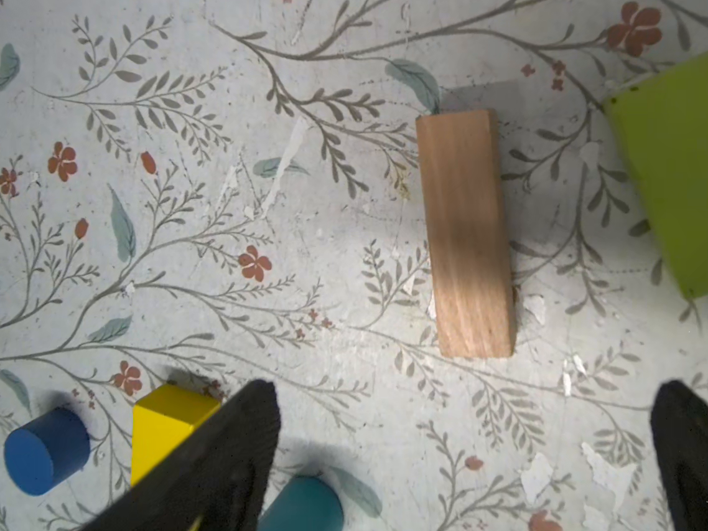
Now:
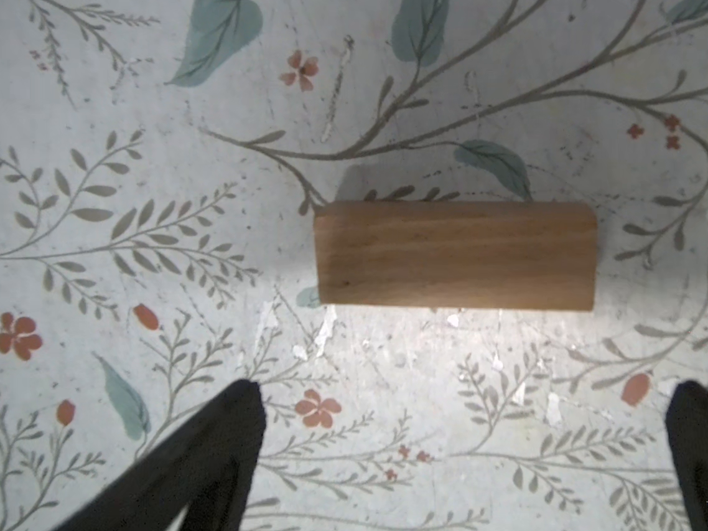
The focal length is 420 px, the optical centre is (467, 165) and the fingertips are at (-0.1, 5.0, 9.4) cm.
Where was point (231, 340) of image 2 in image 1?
[202, 192]
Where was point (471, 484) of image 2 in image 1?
[360, 357]
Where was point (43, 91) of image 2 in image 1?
out of view
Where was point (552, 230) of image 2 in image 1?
[453, 136]
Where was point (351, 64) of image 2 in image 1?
out of view
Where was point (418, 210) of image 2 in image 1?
[352, 110]
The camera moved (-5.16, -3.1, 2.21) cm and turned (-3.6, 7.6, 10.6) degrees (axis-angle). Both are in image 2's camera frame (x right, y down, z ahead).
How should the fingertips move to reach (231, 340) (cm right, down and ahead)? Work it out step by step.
Match in image 1: (202, 192)
Lens distortion: small, but non-square pixels can throw off triangulation
Estimated depth ≈ 13.6 cm
Right of the camera ≈ -7.6 cm
Down from the camera ≈ 5.3 cm
Offset = (right, down, depth) - fingertips = (-7.6, 5.3, 13.6) - (-0.1, 5.0, 9.4) = (-7.5, 0.3, 4.2) cm
Is that point where the fingertips would close? no
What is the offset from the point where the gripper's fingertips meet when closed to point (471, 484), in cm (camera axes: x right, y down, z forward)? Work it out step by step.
Match in image 1: (360, 357)
Lens distortion: small
Without the rotation = (360, 357) rotated by (3.6, -7.6, -10.6) degrees = (338, 354)
Shift in x = 338 - 471 = -133 px
Pixels from centre = 338 - 467 = -129 px
Depth = (focal length * move right - pixels from centre * move ahead) / shift = (420 * (-5.16) - (-129) * 2.21) / (-133) = (-2167.2 - (-285.09)) / (-133) = -1882.11 / (-133) = 14.2 cm
Right of the camera ≈ 0.2 cm
Down from the camera ≈ 10.2 cm
Offset = (right, down, depth) - fingertips = (0.2, 10.2, 14.2) - (-0.1, 5.0, 9.4) = (0.3, 5.2, 4.8) cm
Is that point where the fingertips would close? no
